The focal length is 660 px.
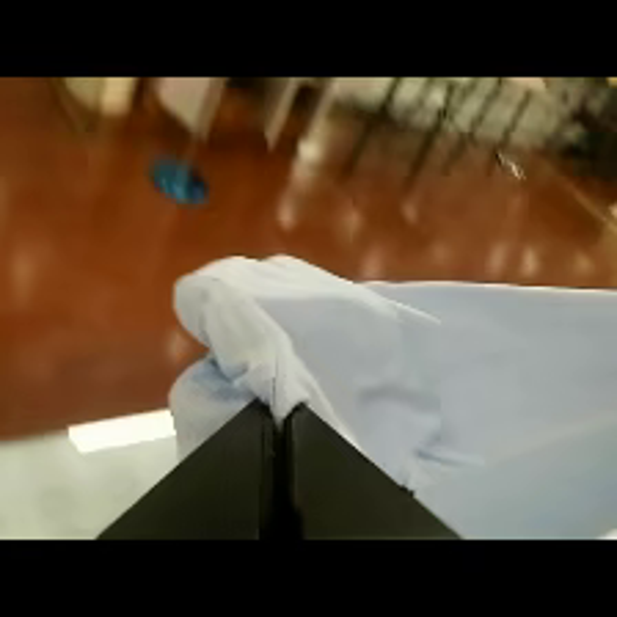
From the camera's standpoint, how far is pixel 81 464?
73.1 centimetres

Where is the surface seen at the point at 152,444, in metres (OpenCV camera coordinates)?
(-0.160, 0.149, 0.786)

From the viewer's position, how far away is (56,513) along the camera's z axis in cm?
69.6

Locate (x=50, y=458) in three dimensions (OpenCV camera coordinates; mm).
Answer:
(-257, 152, 720)

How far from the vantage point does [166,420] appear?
0.82m

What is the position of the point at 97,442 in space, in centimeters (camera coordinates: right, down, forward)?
(-21.7, 14.1, 75.8)

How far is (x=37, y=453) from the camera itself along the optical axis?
0.72 metres

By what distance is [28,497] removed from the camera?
27.28 inches

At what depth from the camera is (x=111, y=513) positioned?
28.21 inches

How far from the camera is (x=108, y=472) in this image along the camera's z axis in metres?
0.74

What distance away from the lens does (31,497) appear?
0.69 meters

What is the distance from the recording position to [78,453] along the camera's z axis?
73.8 cm
